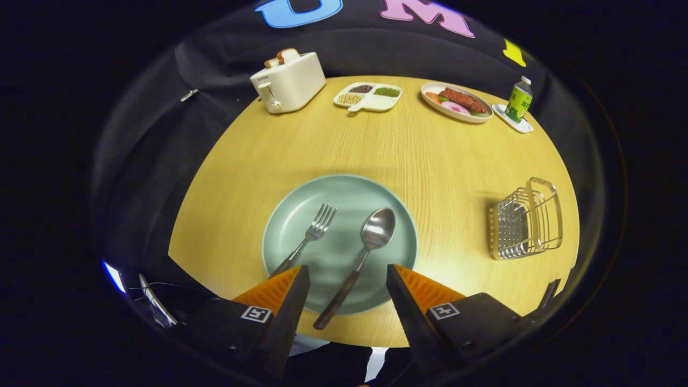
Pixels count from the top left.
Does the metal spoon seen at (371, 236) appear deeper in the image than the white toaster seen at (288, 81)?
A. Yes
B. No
B
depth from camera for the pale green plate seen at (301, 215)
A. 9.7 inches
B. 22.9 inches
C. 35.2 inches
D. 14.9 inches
A
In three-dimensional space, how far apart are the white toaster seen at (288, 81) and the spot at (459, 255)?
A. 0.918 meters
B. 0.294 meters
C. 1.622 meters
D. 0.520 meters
D
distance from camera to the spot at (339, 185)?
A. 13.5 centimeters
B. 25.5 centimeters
B
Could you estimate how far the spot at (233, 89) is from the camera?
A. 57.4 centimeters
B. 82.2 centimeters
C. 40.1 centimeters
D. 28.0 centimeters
A
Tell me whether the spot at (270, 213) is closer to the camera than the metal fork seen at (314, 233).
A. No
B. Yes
A
